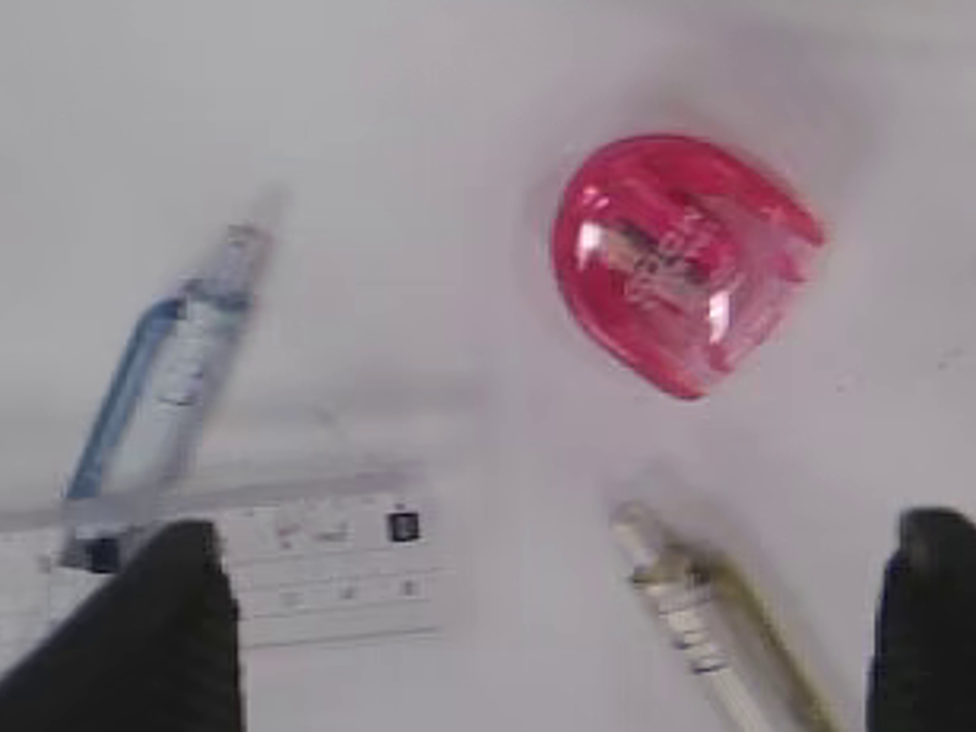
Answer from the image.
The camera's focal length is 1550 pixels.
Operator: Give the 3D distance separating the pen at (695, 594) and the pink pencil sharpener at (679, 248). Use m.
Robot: Approximately 0.061 m.
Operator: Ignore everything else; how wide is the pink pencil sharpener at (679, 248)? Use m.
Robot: Approximately 0.040 m.
